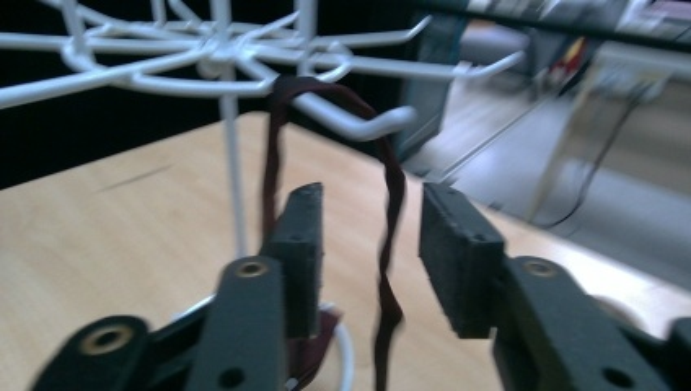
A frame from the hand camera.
Q: If I'm looking through this camera, how far away is the spot at (108, 279)?
[a] 29.1 centimetres
[b] 51.3 centimetres
[c] 16.5 centimetres
[d] 9.4 centimetres
A: [a]
Q: If I'm looking through this camera, how far away is the spot at (199, 152)?
[a] 14.4 centimetres
[b] 48.0 centimetres
[c] 7.9 centimetres
[d] 26.3 centimetres
A: [b]
Q: If I'm looking through this camera, how far away is the spot at (528, 178)?
[a] 321.5 centimetres
[b] 178.5 centimetres
A: [b]
